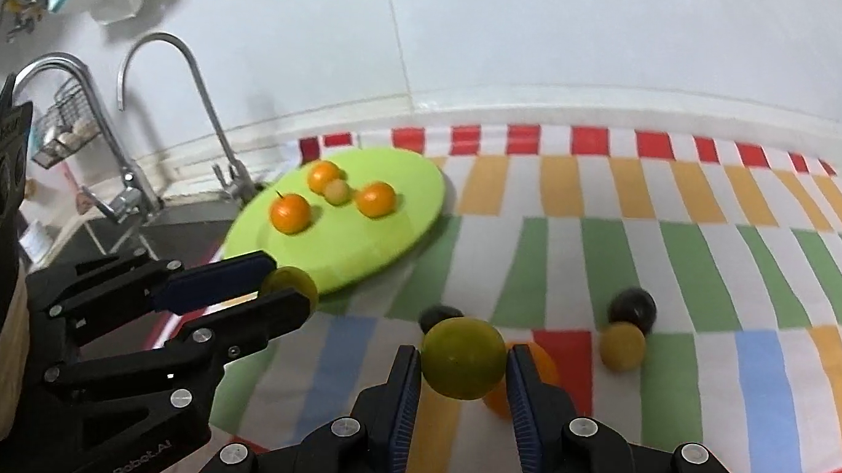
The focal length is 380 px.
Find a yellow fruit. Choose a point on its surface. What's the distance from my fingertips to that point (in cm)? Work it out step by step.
Where the fingertips would meet: at (466, 358), depth: about 12.9 cm
Yellow fruit: at (462, 357), depth: about 11.4 cm
Ahead = object depth - fingertip depth = 11.4 - 12.9 = -1.5 cm
Right of the fingertips: about -0.1 cm
Down from the fingertips: about -0.5 cm
Distance = sqrt(ahead^2 + right^2 + down^2) = sqrt((-1.5)^2 + (-0.1)^2 + (-0.5)^2) = 1.6 cm
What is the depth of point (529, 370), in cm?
10.2
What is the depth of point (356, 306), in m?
0.26
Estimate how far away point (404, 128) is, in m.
0.43
